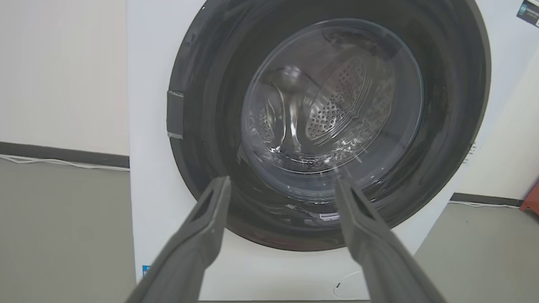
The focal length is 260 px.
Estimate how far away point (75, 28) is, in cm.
85.6
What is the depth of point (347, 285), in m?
0.634
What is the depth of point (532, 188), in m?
1.522
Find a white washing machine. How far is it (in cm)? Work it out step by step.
Pixel: (342, 62)
Opposite edges: (130, 129), (490, 129)
Size in the image = 490 - 130 = 360 px
Real size: about 59.9 cm
Depth = focal length * real size / size in the image = 260 * 59.9 / 360 = 43.3 cm
